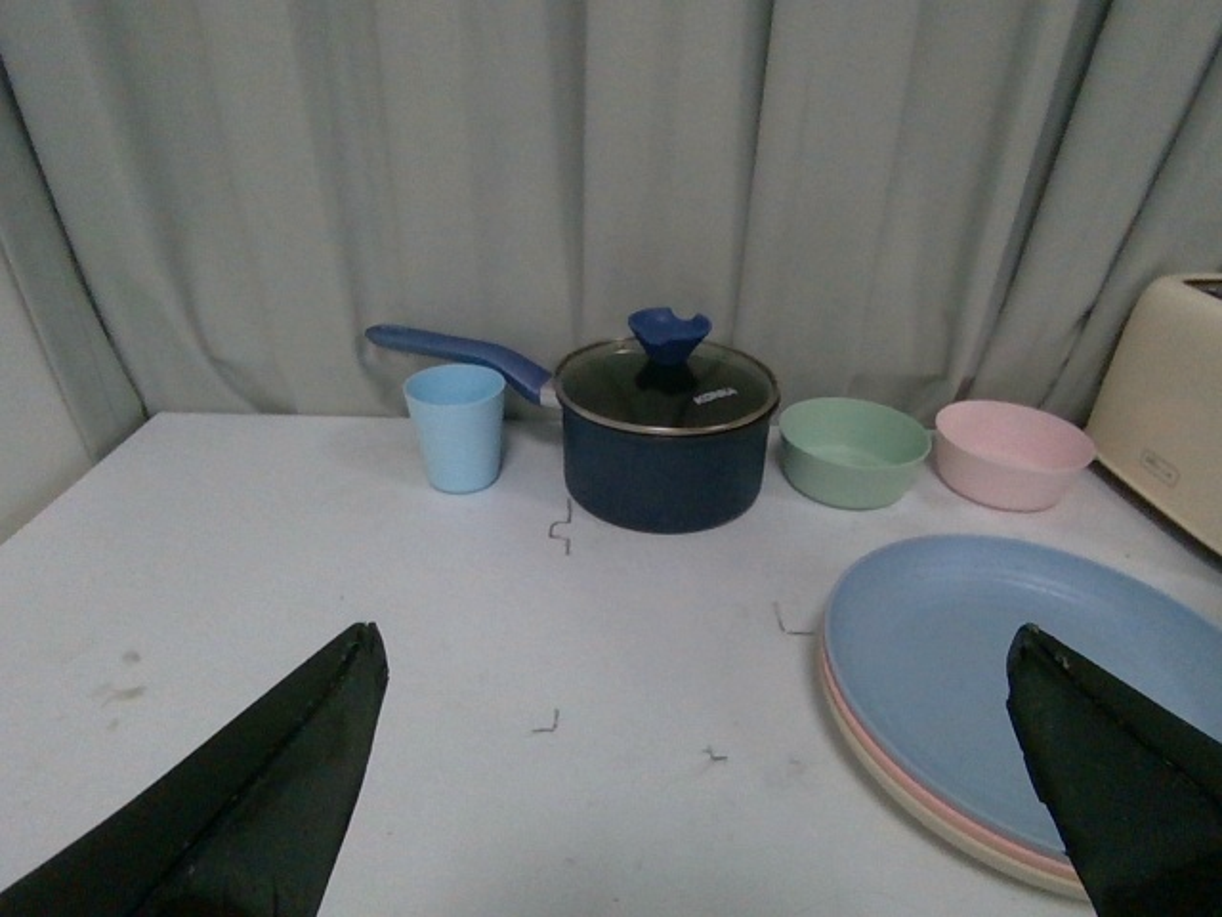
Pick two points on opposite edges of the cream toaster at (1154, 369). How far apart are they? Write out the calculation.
Physical span ≈ 17.6 cm
Edge pixels: (1154, 283), (1154, 507)
Span in pixels = 507 - 283 = 224 px
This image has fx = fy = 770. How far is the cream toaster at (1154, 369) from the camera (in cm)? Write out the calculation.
Depth = focal length · physical span / span in pixels = 770 · 17.6 / 224 = 60.5 cm
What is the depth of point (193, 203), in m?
0.590
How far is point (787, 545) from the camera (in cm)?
55.4
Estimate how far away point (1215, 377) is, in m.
0.538
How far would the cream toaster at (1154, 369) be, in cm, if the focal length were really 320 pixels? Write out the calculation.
Depth = focal length · physical span / span in pixels = 320 · 17.6 / 224 = 25.1 cm
